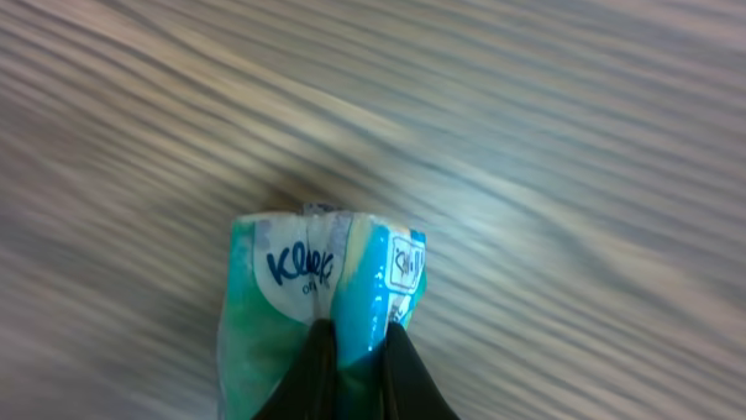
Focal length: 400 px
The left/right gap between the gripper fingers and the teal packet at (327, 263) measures 0.8 cm left.
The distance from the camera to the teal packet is 8.7 cm.
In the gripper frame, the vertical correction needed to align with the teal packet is 2.2 cm up.
